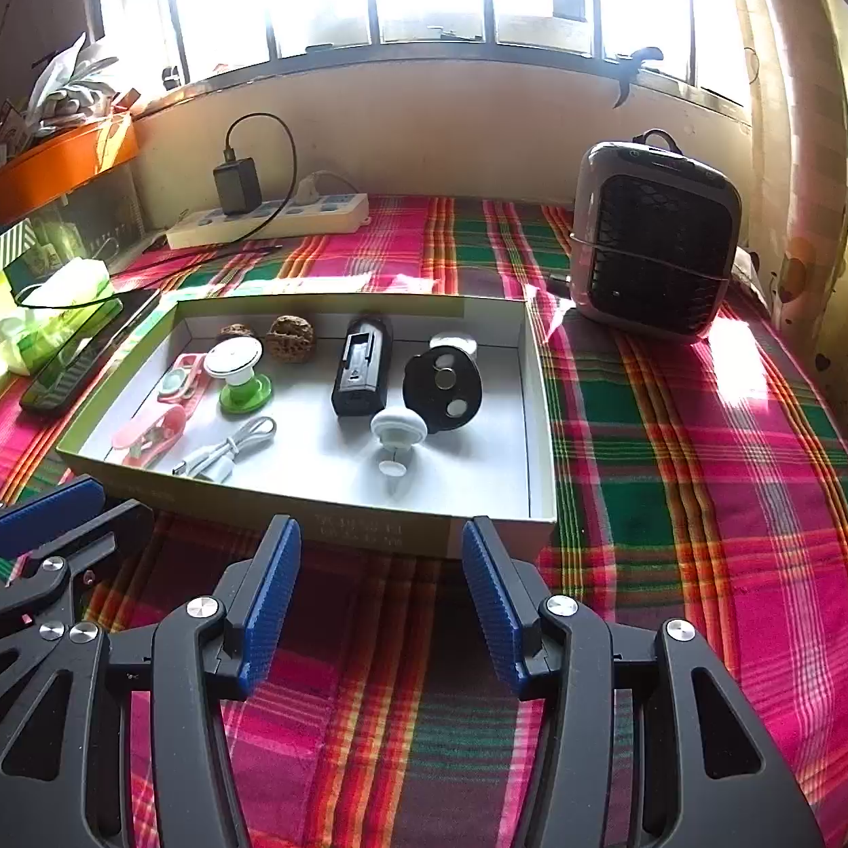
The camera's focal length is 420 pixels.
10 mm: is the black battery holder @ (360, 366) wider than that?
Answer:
Yes
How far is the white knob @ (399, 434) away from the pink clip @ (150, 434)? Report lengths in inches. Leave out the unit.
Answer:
5.3
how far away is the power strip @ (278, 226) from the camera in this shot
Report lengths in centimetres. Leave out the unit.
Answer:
41.7
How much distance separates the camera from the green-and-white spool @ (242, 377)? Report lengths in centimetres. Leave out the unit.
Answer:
22.0
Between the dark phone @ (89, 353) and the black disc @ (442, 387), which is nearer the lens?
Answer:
black disc
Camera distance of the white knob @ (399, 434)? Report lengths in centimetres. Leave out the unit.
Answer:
18.7
